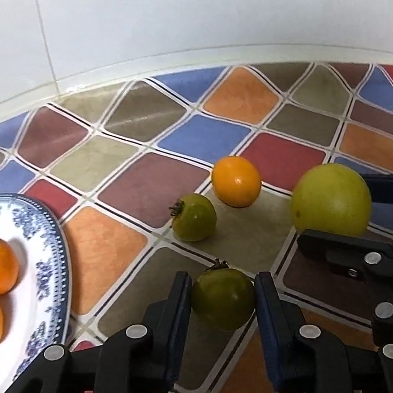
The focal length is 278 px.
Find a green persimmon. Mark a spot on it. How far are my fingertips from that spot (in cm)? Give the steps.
Where the fingertips would meet: pixel (222, 281), depth ≈ 13.1 cm
Green persimmon: pixel (224, 299), depth ≈ 10.8 cm
Forward = object depth - fingertip depth = 10.8 - 13.1 = -2.3 cm
Right of the fingertips ≈ 0.1 cm
Down from the fingertips ≈ 0.2 cm
Distance = √(forward² + right² + down²) = √((-2.3)² + 0.1² + 0.2²) = 2.3 cm
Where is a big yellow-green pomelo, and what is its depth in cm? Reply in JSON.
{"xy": [331, 201], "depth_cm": 13.7}
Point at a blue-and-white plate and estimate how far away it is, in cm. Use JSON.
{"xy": [45, 264], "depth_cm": 15.0}
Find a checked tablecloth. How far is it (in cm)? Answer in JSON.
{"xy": [145, 187], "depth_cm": 21.0}
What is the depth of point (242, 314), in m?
0.11
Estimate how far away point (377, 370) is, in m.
0.06
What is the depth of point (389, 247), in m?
0.10
